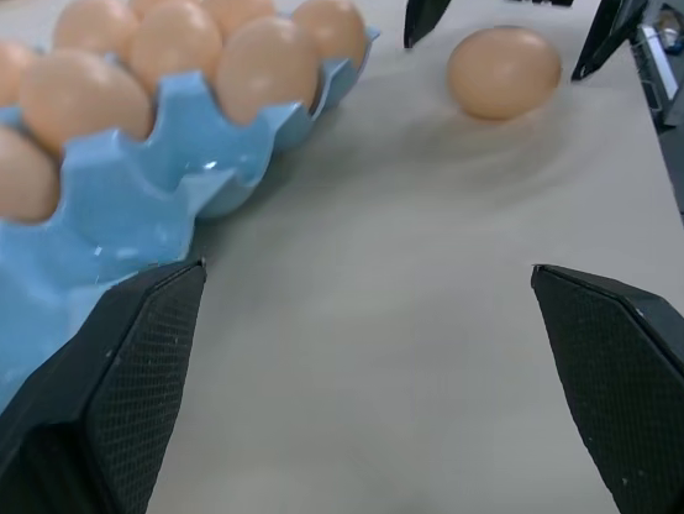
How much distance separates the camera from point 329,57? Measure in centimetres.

22.1 cm.

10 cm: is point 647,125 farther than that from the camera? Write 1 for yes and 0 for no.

1

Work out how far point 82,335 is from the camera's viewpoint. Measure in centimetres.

6.5 cm.

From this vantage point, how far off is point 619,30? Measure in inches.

8.7 in.

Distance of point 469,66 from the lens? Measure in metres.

0.218 m.

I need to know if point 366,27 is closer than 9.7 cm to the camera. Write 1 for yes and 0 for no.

0

